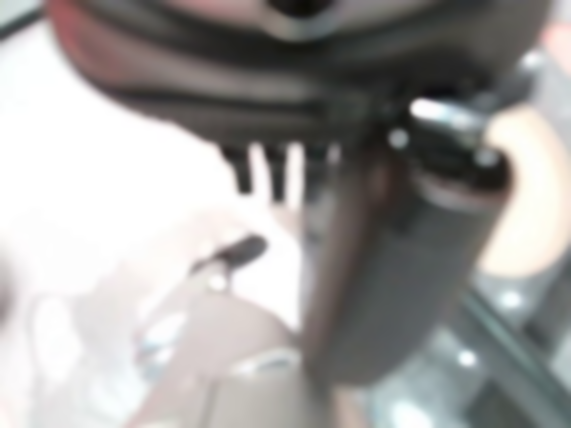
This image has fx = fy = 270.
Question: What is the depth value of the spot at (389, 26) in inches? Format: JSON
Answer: {"estimate_in": 1.4}

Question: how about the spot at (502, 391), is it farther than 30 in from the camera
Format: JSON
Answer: {"estimate": false}

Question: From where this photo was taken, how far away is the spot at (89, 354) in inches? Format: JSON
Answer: {"estimate_in": 18.3}

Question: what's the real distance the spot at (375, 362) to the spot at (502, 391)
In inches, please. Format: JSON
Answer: {"estimate_in": 12.3}

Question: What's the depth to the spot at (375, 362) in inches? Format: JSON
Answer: {"estimate_in": 2.8}

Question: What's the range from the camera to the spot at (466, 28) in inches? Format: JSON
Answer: {"estimate_in": 1.4}

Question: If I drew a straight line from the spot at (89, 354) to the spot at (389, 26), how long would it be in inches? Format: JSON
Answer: {"estimate_in": 24.5}

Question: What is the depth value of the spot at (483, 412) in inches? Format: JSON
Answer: {"estimate_in": 10.6}

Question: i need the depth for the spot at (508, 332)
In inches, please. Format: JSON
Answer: {"estimate_in": 11.2}

